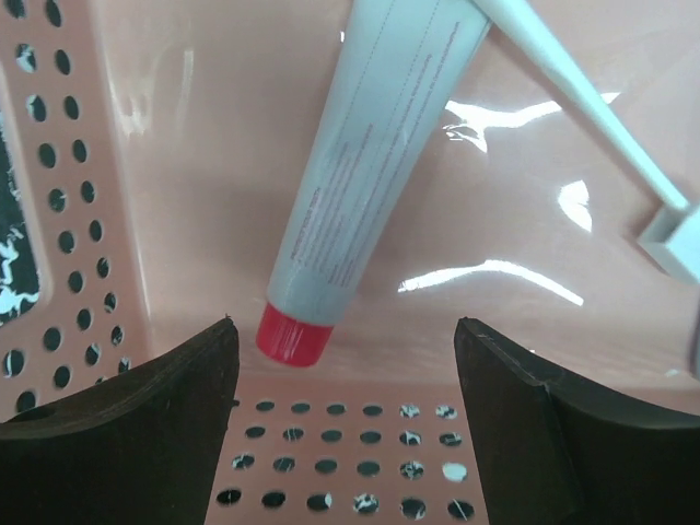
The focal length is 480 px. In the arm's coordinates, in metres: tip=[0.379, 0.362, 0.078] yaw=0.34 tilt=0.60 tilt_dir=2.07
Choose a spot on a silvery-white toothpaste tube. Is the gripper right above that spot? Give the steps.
Silvery-white toothpaste tube: pixel (412, 41)
Going straight down, the gripper lands at: (338, 299)
Gap right in the image: about 0.025 m
Gap up in the image: about 0.086 m
Image right, in the arm's axes = (cos(yaw), sin(yaw)) = (cos(0.34), sin(0.34)) = (0.943, 0.333)
Image up, in the arm's axes = (-sin(yaw), cos(yaw)) = (-0.333, 0.943)
Move = gap right * image right + gap up * image up = 0.025 * (0.943, 0.333) + 0.086 * (-0.333, 0.943) = (-0.005, 0.089) m
Target = tip + move = (0.379, 0.362) + (-0.005, 0.089) = (0.374, 0.451) m
Distance to move = sqrt((-0.005)^2 + 0.089^2) = 0.089 m
Lined up (within 0.02 m)? 0.089 >= 0.02, so no
